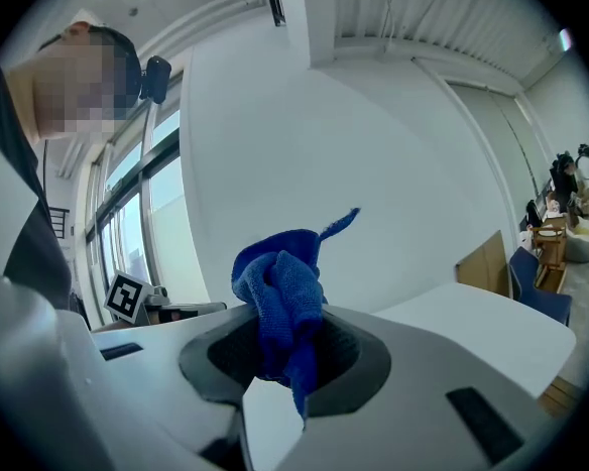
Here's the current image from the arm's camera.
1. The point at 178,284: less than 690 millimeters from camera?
no
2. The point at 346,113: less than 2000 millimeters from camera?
yes
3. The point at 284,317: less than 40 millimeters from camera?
no
